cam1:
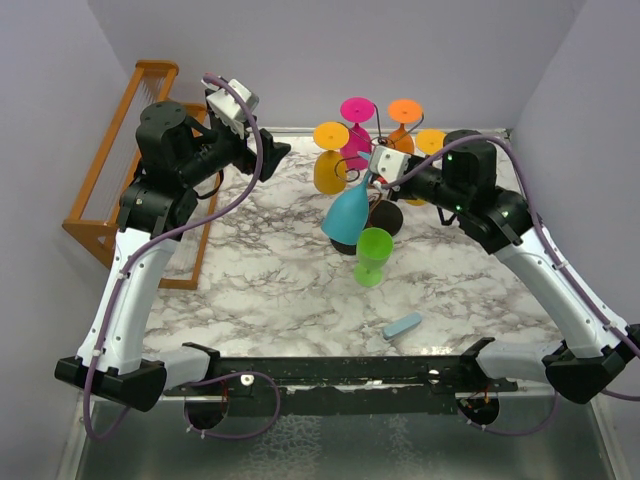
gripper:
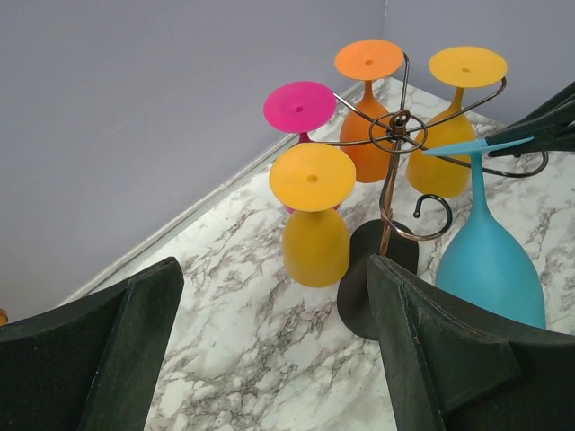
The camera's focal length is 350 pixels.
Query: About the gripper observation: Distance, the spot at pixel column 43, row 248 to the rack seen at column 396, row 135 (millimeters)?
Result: 573
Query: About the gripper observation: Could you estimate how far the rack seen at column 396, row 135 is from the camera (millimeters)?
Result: 347
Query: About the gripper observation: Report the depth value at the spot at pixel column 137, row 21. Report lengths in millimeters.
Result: 486
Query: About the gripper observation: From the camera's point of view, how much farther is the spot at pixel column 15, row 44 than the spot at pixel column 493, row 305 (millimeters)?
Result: 158
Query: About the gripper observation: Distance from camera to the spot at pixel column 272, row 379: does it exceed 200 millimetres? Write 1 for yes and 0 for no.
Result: 1
